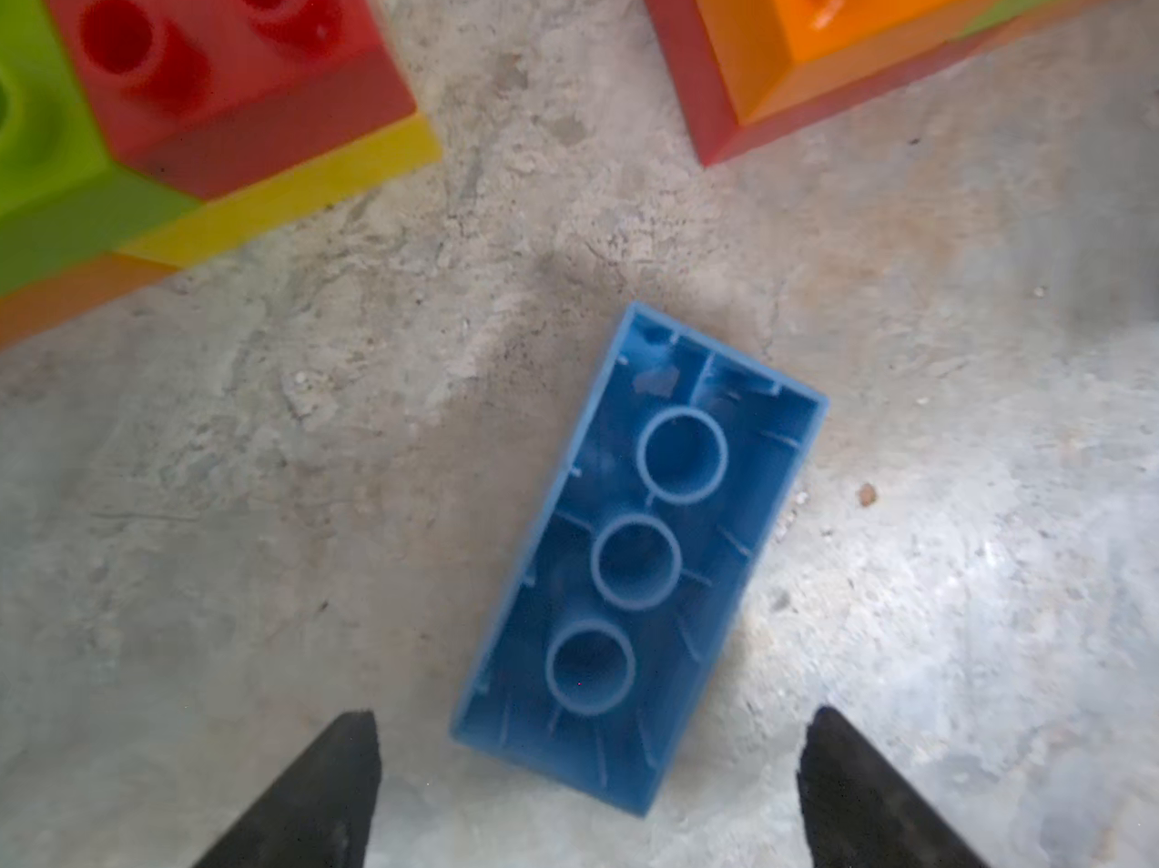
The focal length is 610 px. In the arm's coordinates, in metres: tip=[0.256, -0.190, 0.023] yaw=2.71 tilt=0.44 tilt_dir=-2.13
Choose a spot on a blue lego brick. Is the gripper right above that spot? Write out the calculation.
Blue lego brick: pixel (639, 560)
Spot straight below the gripper: (591, 728)
Gap right in the picture ≈ 0.007 m
Gap up in the picture ≈ 0.025 m
Picture right, in the arm's axes = (cos(yaw), sin(yaw)) = (cos(2.71), sin(2.71)) = (-0.908, 0.418)
Picture up, in the arm's axes = (-sin(yaw), cos(yaw)) = (-0.418, -0.908)
Move = gap right × picture right + gap up × picture up = 0.007 × (-0.908, 0.418) + 0.025 × (-0.418, -0.908) = (-0.017, -0.020) m
Goal = tip + move = (0.256, -0.190) + (-0.017, -0.020) = (0.239, -0.210) m
Distance to move = √((-0.017)² + (-0.020)²) = 0.026 m
Lined up (within 0.02 m)? 0.026 ≥ 0.02, so no
